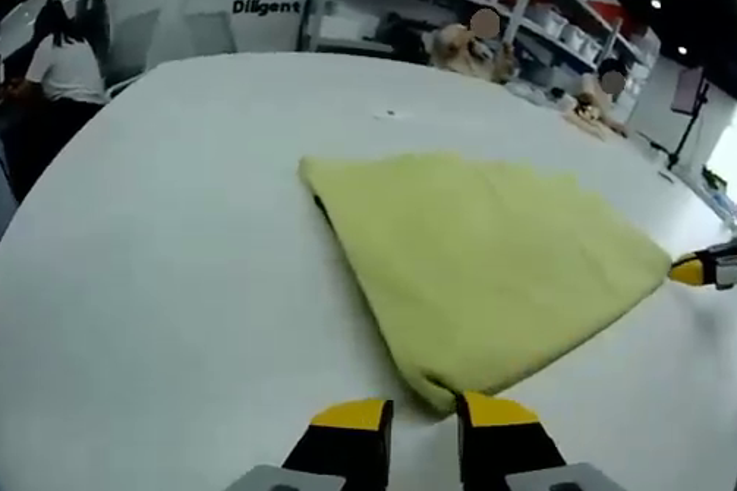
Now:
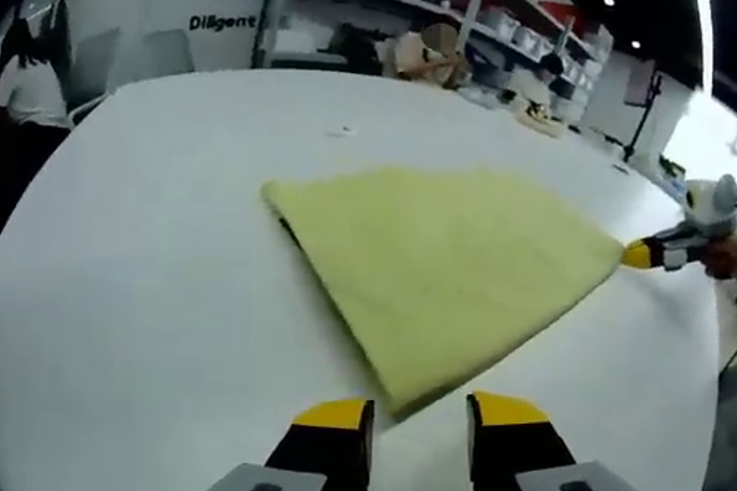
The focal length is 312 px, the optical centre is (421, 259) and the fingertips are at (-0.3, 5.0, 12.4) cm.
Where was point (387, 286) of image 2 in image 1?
[427, 280]
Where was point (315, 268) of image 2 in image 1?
[348, 254]
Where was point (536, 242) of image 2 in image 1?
[586, 247]
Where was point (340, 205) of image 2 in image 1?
[381, 189]
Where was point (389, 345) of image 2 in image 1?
[425, 346]
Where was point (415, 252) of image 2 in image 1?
[459, 246]
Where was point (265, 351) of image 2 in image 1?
[286, 341]
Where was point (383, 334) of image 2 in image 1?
[419, 333]
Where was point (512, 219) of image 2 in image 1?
[561, 219]
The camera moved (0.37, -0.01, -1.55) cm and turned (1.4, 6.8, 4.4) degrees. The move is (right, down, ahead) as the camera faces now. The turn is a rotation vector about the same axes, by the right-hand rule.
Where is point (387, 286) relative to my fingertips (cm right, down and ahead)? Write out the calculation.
Same point in image 1: (427, 280)
Lens distortion: small
Without the rotation = (427, 280) rotated by (-1.4, -6.8, -4.4) degrees = (392, 289)
Disparity in x = 392 - 387 = 5 px, too small to triangulate
Depth by eye ~ 19.6 cm
Right of the camera = (x - centre x) * depth / focal length = (387 - 421) * 19.6 / 312 = -2.1 cm
Down from the camera = (y - centre y) * depth / focal length = (286 - 259) * 19.6 / 312 = 1.7 cm
Offset = (right, down, depth) - fingertips = (-2.1, 1.7, 19.6) - (-0.3, 5.0, 12.4) = (-1.8, -3.3, 7.2) cm
Between the fingers? no
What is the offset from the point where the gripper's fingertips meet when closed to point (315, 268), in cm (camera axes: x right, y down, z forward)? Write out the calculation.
Same point in image 1: (348, 254)
Lens distortion: small
Without the rotation = (348, 254) rotated by (-1.4, -6.8, -4.4) degrees = (308, 269)
Disparity in x = 308 - 315 = -7 px, too small to triangulate
Depth by eye ~ 18.6 cm
Right of the camera ~ -6.6 cm
Down from the camera ~ 0.6 cm
Offset = (right, down, depth) - fingertips = (-6.6, 0.6, 18.6) - (-0.3, 5.0, 12.4) = (-6.3, -4.4, 6.2) cm
Between the fingers? no
